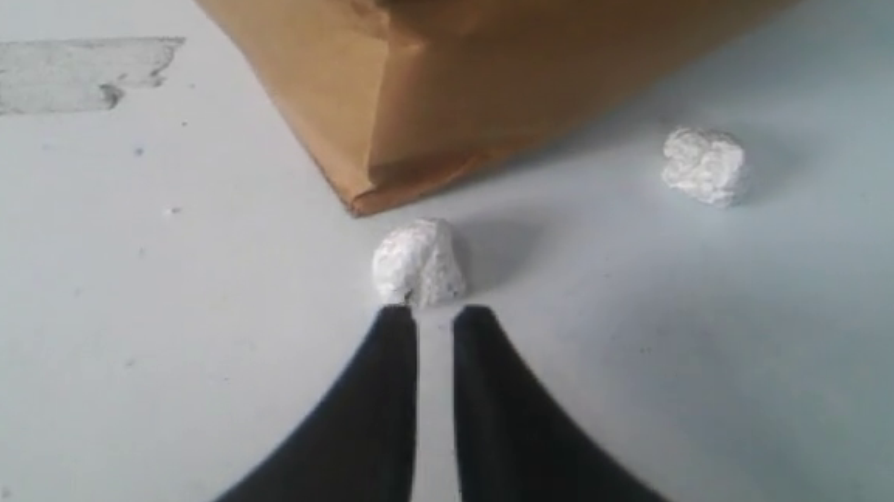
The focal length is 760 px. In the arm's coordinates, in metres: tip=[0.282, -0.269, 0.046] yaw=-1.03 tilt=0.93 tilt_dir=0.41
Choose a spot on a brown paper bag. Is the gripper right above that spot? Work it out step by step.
Brown paper bag: at (445, 6)
Spot straight below the gripper: (408, 409)
Error right in the picture: about -0.005 m, after correcting for the viewing angle (in raw pixels, the point is right of the landing spot)
Error up in the picture: about 0.042 m
Picture right, in the arm's axes = (cos(yaw), sin(yaw)) = (cos(-1.03), sin(-1.03)) = (0.515, -0.857)
Picture up, in the arm's axes = (-sin(yaw), cos(yaw)) = (0.857, 0.515)
Move = error right * picture right + error up * picture up = -0.005 * (0.515, -0.857) + 0.042 * (0.857, 0.515) = (0.033, 0.026) m
Goal = tip + move = (0.282, -0.269) + (0.033, 0.026) = (0.315, -0.243) m
Distance to move = sqrt(0.033^2 + 0.026^2) = 0.042 m
Lined up (within 0.02 m)? 0.042 >= 0.02, so no
